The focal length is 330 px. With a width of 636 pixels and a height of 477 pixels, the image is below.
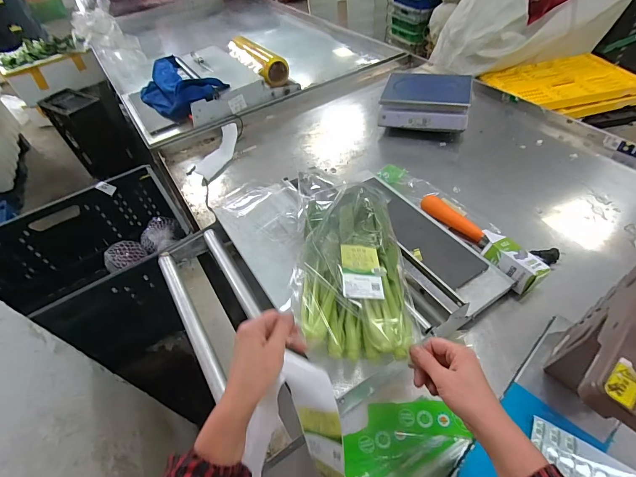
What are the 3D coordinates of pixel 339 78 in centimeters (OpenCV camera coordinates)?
(8.4, -61.8, 128.9)

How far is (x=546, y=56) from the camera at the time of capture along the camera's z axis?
154.0 centimetres

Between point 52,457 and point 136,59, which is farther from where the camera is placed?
point 136,59

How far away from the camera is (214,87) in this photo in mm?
1060

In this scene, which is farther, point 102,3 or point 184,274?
point 102,3

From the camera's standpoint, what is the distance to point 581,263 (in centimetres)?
68.1

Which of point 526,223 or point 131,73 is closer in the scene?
point 526,223

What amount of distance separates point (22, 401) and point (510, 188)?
1.09 m

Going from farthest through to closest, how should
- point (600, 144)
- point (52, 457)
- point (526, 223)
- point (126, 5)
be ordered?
point (126, 5)
point (600, 144)
point (526, 223)
point (52, 457)

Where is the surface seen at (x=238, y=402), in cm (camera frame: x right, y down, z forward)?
(-8.6, 17.8, 36.0)

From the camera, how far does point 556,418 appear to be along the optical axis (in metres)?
0.50

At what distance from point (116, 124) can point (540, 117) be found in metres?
1.97

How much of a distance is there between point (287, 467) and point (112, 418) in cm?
56.3

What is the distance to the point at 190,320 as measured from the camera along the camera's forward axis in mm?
595

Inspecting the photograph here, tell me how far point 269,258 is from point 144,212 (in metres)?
0.59

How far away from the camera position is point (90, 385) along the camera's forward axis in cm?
65.1

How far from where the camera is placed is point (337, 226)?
0.59m

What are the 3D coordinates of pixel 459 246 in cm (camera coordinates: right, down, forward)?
(29.6, 1.7, 69.5)

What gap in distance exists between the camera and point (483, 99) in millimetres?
1140

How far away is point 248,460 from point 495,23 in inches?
73.93

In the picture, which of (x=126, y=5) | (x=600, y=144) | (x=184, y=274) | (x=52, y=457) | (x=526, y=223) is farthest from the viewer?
(x=126, y=5)

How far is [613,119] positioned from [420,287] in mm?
1438

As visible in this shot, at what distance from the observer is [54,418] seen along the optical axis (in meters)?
0.53
